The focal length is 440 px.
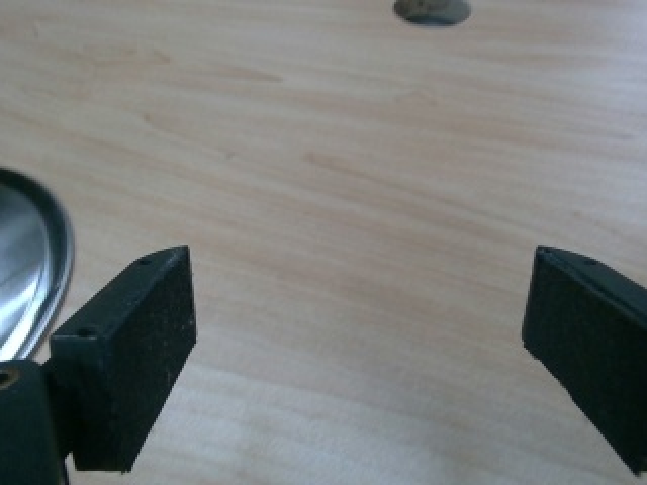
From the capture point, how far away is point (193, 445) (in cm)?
13.0

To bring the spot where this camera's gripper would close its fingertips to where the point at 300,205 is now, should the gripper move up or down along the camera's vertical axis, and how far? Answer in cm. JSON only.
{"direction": "up", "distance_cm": 2.2}

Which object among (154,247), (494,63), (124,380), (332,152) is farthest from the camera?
(494,63)

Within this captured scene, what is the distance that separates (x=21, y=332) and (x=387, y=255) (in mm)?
134

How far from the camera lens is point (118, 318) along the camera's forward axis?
0.069 metres

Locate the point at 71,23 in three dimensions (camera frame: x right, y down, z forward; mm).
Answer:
(-167, -145, 288)

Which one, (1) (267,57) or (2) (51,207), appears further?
(1) (267,57)

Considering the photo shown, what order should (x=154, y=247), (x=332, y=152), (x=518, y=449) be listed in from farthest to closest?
(x=332, y=152) → (x=154, y=247) → (x=518, y=449)

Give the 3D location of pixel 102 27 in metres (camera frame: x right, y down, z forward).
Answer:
(-0.144, -0.140, 0.283)

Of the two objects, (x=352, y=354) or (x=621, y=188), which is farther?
(x=621, y=188)

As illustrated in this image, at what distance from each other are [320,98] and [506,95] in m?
0.096

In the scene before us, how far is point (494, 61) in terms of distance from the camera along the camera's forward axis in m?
0.246

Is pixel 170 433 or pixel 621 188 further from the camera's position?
pixel 621 188

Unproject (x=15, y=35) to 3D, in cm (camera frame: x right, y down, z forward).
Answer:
(-19.9, -13.4, 28.1)

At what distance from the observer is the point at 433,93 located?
230 mm

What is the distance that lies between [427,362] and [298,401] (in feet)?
0.143

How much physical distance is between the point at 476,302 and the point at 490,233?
0.033 metres

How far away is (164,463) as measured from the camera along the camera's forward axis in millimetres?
128

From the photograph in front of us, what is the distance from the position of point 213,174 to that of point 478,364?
135 millimetres

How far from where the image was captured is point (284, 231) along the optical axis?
0.584ft

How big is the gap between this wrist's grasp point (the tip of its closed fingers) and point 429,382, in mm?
54

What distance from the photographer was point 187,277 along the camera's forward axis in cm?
9.6

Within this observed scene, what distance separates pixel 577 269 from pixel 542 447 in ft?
0.232

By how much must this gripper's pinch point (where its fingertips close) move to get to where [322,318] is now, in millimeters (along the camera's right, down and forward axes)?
(-9, 20, 42)

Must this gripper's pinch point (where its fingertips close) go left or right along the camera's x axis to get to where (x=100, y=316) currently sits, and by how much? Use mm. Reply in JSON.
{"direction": "left", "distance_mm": 44}

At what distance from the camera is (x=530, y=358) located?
14.4 centimetres

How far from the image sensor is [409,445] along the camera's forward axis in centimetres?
12.9
